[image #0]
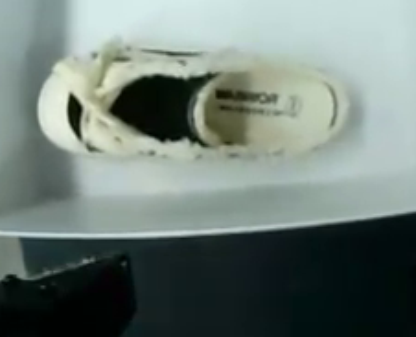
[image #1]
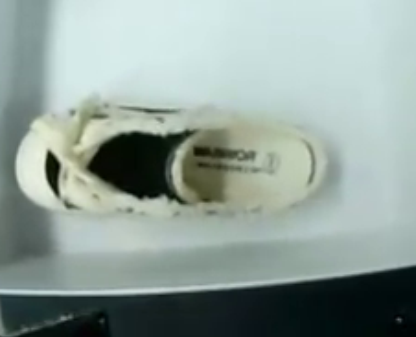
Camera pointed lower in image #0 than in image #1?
Yes
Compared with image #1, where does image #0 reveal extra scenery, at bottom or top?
Bottom
